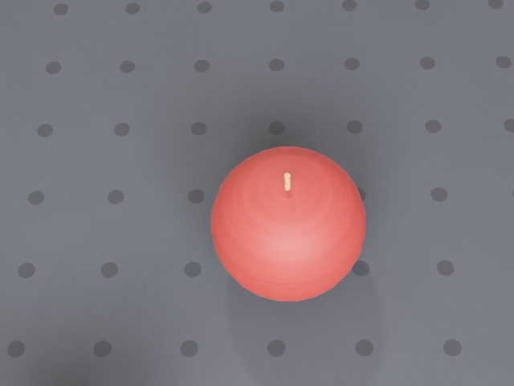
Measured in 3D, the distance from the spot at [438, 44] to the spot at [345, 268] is 6 inches.
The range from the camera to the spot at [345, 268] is 18 inches.
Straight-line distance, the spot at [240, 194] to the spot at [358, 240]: 2 inches.
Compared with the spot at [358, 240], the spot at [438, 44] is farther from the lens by 4 inches.
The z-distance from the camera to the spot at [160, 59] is 22 inches.
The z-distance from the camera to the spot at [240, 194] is 17 inches.
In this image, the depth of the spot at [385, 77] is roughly 21 inches.
